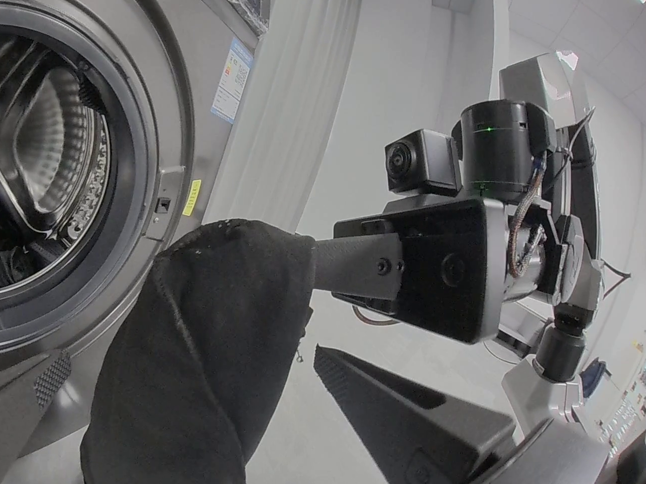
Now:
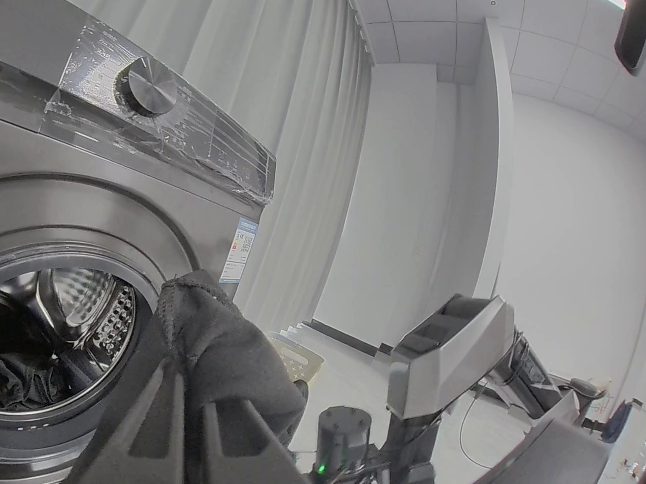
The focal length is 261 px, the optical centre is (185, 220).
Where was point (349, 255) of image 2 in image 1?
[333, 170]
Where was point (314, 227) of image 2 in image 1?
[300, 135]
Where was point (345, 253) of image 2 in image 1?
[329, 167]
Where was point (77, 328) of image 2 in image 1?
[50, 215]
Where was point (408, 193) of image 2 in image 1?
[395, 111]
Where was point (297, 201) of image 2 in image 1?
[284, 102]
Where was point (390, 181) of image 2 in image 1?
[378, 98]
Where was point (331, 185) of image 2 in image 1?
[317, 93]
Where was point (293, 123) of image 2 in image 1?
[280, 16]
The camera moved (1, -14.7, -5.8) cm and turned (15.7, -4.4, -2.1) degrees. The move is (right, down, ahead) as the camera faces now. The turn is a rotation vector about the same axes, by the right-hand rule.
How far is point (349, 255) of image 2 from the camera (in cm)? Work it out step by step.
Same point in image 1: (333, 170)
Lens distortion: too large to triangulate
Estimated depth ≈ 222.2 cm
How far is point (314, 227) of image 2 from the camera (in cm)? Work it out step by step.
Same point in image 1: (300, 135)
Lens distortion: too large to triangulate
Estimated depth ≈ 174.5 cm
